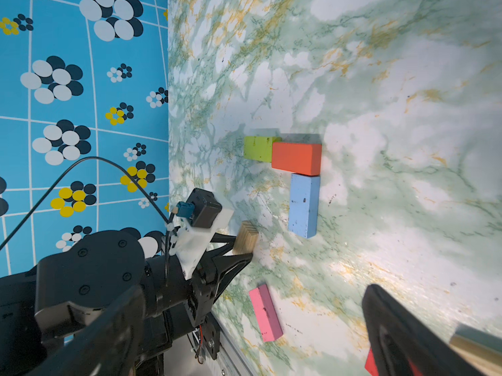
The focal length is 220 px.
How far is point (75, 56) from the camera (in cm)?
55.1
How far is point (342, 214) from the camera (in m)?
0.206
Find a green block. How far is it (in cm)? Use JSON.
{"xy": [258, 148], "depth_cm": 27.5}
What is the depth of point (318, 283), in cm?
22.9
